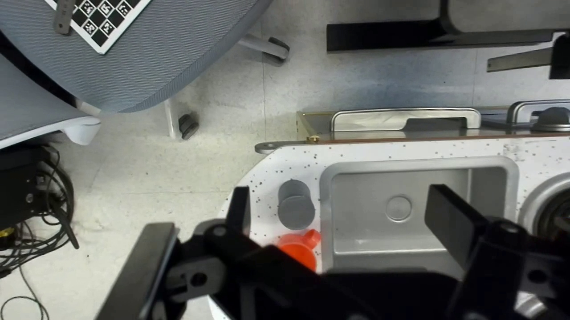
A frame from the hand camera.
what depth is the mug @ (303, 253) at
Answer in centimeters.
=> About 40 cm
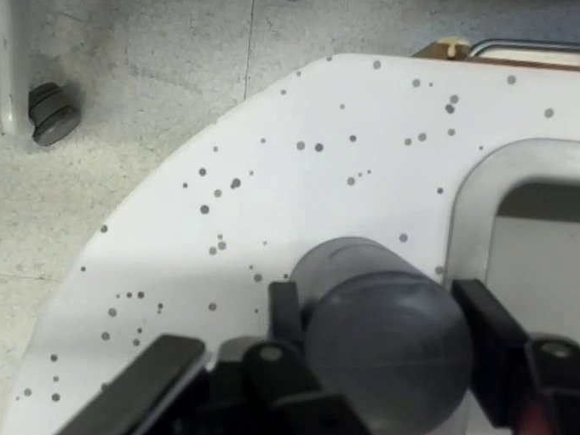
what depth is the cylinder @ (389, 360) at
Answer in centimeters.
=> About 15 cm
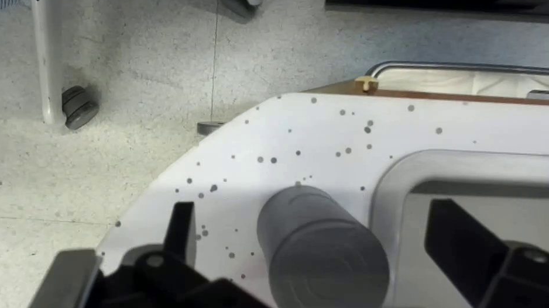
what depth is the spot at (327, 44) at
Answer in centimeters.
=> About 76 cm
